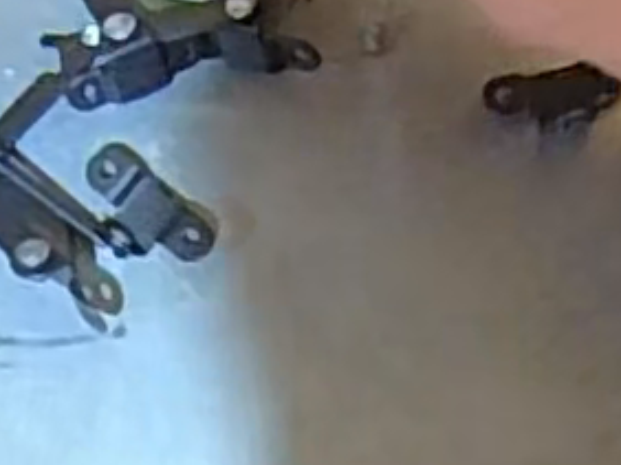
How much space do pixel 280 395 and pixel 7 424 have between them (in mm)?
59

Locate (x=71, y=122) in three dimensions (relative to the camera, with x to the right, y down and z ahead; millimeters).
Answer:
(-56, -26, 332)

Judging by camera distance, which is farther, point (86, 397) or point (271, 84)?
point (271, 84)

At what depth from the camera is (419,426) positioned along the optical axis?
309mm

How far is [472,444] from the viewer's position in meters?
0.309

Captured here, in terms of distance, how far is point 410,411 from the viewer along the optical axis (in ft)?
1.016

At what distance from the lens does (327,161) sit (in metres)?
0.333

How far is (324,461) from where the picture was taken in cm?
30.5

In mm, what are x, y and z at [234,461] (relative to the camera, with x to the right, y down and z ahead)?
(-16, 49, 305)

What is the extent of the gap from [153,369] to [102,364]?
0.011 m

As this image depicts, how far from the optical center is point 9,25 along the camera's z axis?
34.1 cm

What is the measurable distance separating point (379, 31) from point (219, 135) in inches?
1.86

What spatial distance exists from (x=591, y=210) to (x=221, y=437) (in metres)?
0.099

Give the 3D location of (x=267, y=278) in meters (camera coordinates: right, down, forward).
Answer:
(-0.010, 0.010, 0.321)

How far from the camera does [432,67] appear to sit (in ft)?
1.119

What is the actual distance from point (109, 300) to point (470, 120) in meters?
0.095

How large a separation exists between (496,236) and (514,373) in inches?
1.26

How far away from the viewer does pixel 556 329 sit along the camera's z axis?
0.319 meters

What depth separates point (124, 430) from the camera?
0.307m
